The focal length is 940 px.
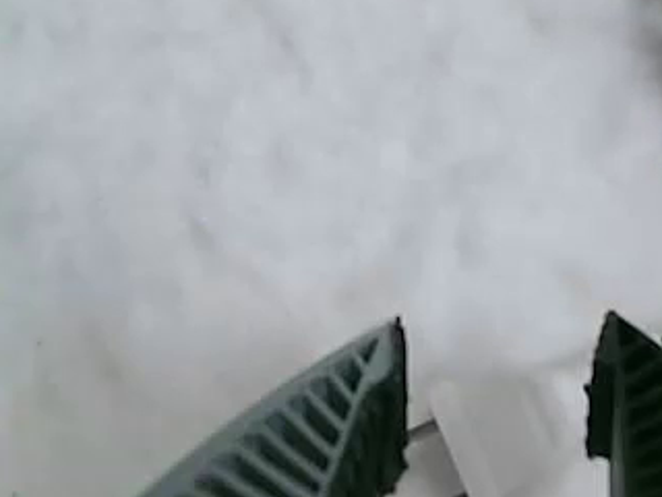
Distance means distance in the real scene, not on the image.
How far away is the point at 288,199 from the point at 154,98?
0.034 m

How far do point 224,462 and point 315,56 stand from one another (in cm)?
8.3

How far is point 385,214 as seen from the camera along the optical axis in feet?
0.510

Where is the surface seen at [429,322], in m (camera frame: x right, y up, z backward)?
(0.016, -0.012, -0.150)

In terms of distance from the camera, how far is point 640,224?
0.141 m

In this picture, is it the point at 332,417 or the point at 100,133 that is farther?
the point at 100,133

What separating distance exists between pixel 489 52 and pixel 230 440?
0.262ft

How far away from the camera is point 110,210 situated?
175 millimetres

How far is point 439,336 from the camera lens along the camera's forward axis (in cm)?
14.9

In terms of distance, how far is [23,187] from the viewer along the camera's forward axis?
0.183 meters

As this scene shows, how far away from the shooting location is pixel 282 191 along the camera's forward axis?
163 millimetres

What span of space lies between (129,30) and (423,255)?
7.3 cm

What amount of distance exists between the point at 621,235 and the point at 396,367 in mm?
45

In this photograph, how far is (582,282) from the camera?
14.2cm

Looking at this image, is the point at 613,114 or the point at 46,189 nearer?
the point at 613,114

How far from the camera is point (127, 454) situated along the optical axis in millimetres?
166

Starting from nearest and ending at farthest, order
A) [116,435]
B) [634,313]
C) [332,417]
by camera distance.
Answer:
[332,417], [634,313], [116,435]

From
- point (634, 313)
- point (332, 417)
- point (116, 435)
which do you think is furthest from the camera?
point (116, 435)

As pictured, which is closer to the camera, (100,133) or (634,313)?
(634,313)

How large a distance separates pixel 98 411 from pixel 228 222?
39mm

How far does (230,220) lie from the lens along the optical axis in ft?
0.543

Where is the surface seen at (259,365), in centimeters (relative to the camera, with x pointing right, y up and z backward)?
(-1.2, -1.9, -16.0)

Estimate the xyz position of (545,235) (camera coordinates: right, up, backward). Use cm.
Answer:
(3.4, 0.2, -14.5)
